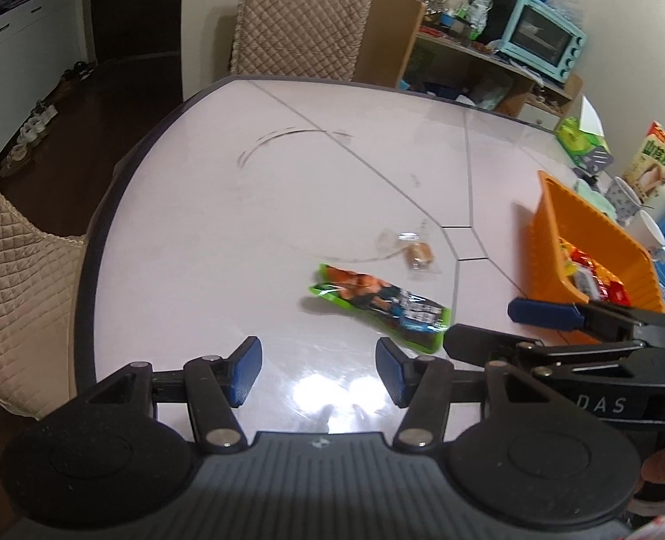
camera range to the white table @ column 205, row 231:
27.8 cm
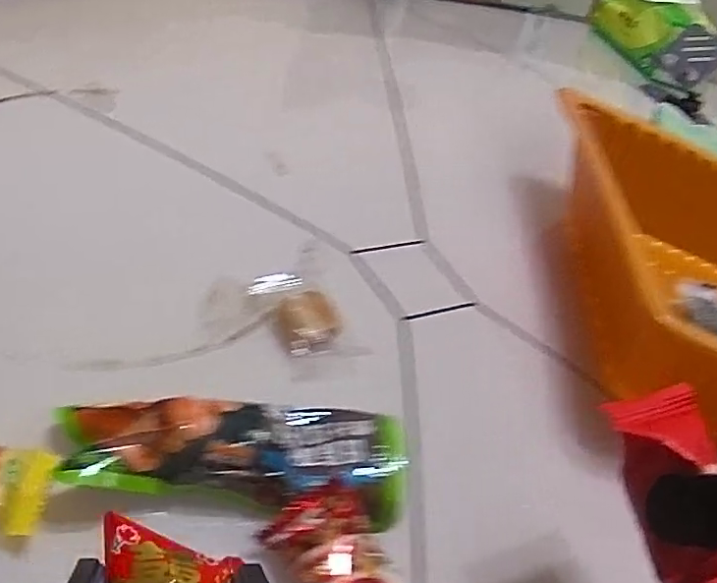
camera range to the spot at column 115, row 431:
21.5 cm
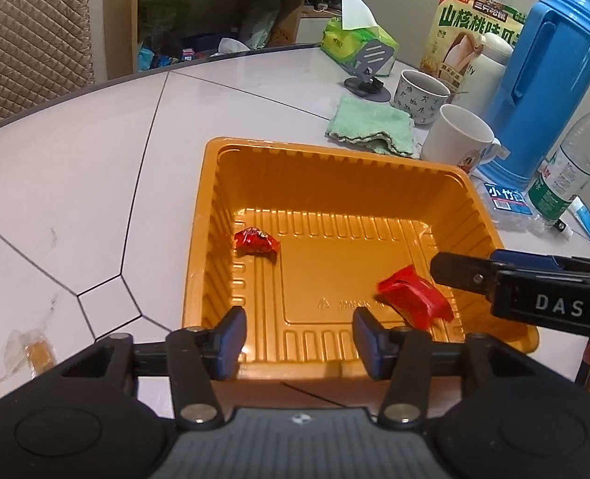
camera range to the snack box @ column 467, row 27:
49.1 cm
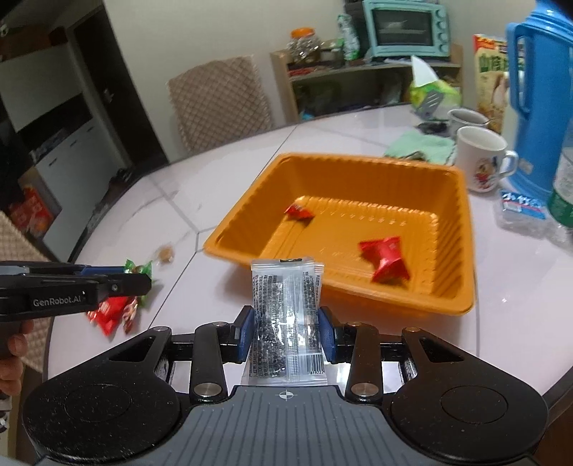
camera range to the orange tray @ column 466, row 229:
22.1 cm
